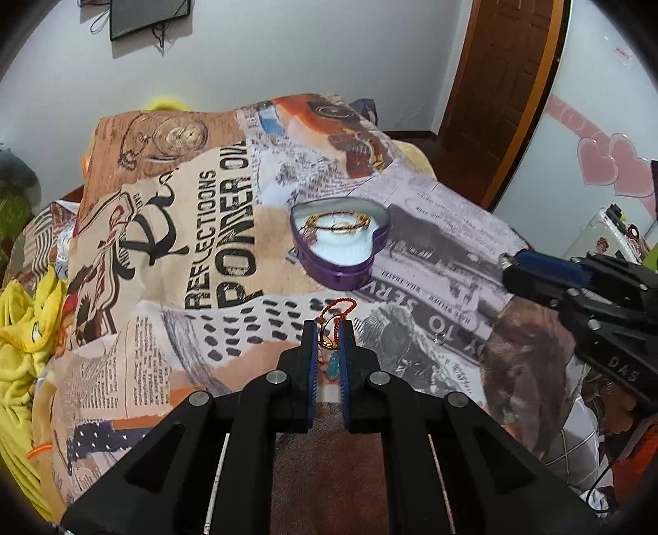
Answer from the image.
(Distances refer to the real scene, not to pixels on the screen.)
the point at <518, 198> / the point at <385, 333> distance ... 48.6 inches.
the point at <195, 421> camera depth ... 2.1 inches.
the point at <466, 67> depth ... 50.9 inches.
the point at <518, 198> depth ... 37.8 inches.
which nearer the point at <266, 397> vs the point at <482, 397> ... The point at <266, 397>.
the point at <385, 333> camera distance ... 7.7 inches.
distance camera to the point at <522, 301> ... 8.3 inches.
real distance the point at <195, 421> to the point at <266, 397> ... 0.9 inches.
